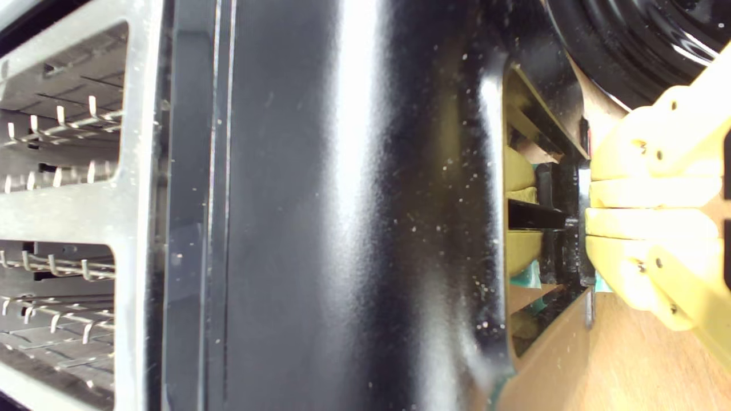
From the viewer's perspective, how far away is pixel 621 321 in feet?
0.764

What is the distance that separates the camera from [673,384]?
220 millimetres

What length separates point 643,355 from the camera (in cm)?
22.7

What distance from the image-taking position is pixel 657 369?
0.735 ft
